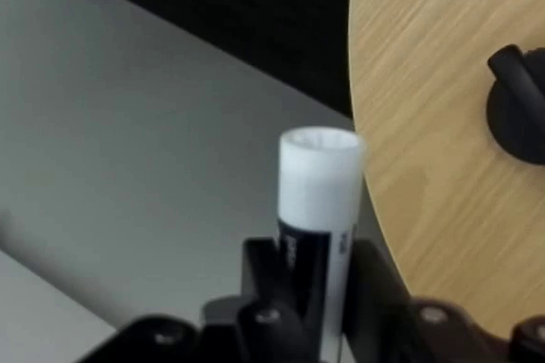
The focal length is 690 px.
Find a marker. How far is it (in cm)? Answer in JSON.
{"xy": [321, 150], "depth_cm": 14.4}
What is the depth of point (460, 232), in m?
0.465
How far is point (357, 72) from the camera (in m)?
0.466
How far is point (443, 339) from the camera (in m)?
0.119
